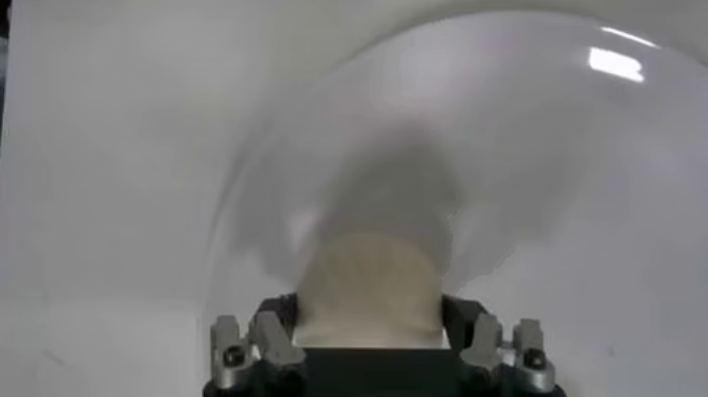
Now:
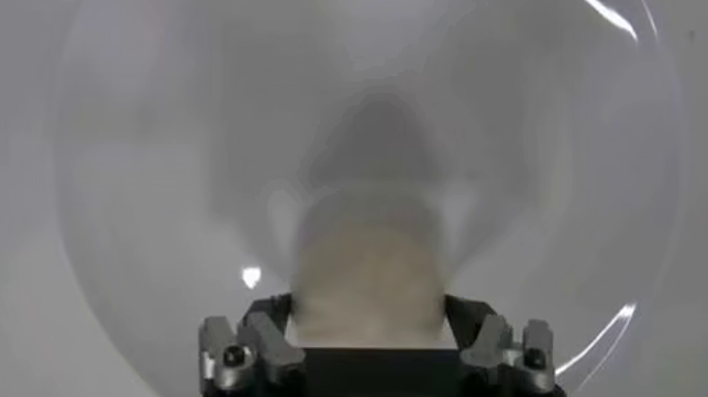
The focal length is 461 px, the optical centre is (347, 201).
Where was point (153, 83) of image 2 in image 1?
[294, 242]
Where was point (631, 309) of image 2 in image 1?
out of view
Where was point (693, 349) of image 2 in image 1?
out of view
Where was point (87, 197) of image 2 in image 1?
hidden
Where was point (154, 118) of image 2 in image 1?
[293, 275]
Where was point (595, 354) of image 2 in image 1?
out of view
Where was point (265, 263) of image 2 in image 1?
out of view
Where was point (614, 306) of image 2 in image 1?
out of view
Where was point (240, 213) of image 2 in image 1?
hidden
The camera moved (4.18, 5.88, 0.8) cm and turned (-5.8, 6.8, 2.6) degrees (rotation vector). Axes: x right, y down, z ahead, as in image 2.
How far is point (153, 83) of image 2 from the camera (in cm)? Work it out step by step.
In image 1: (294, 242)
Lens distortion: small
Corrected for the turn = (294, 242) rotated by (5.8, -6.8, -2.6) degrees = (239, 199)
Disparity in y = 199 - 83 = 116 px
Pixels from centre = 199 - 201 = -2 px
Depth = (focal length · move down - pixels from centre · move ahead) / disparity = (461 · 5.88 - (-2) · 0.8) / 116 = (2710.68 - (-1.6)) / 116 = 2712.28 / 116 = 23.4 cm
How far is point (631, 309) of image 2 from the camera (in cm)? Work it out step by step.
In image 1: out of view, so can't triangulate
Estimated depth ≈ 25.7 cm
